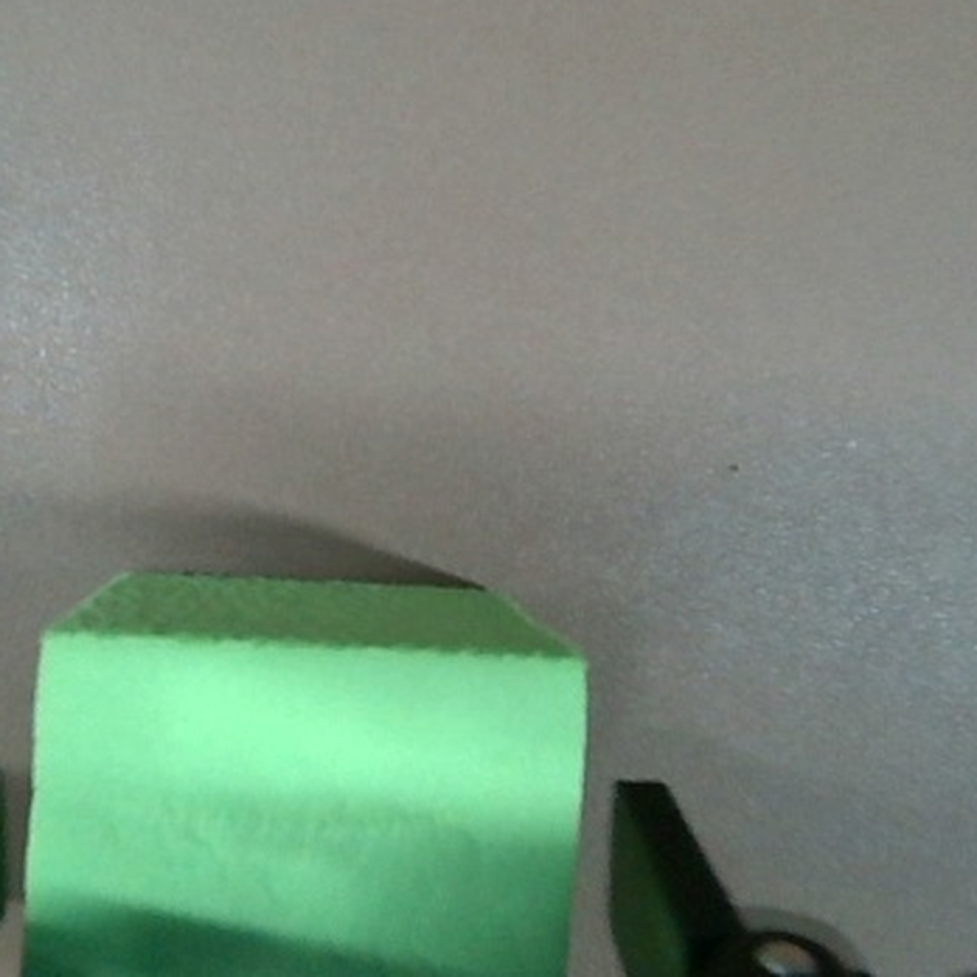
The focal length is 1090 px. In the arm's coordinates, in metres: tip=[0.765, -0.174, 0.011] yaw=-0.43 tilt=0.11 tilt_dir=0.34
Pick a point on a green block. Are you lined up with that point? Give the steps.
Green block: at (304, 868)
Where the gripper would land: (308, 839)
Error right in the picture ~ -0.001 m
Error up in the picture ~ 0.016 m, after correcting for the viewing angle (in raw pixels, the point is below the landing spot)
Picture right, in the arm's axes = (cos(yaw), sin(yaw)) = (cos(-0.43), sin(-0.43)) = (0.909, -0.417)
Picture up, in the arm's axes = (-sin(yaw), cos(yaw)) = (0.417, 0.909)
Move = error right * picture right + error up * picture up = -0.001 * (0.909, -0.417) + 0.016 * (0.417, 0.909) = (0.006, 0.015) m
Goal = tip + move = (0.765, -0.174) + (0.006, 0.015) = (0.771, -0.159) m
Length of the move = sqrt(0.006**2 + 0.015**2) = 0.016 m
Lined up (within 0.02 m)? 0.016 < 0.02, so yes
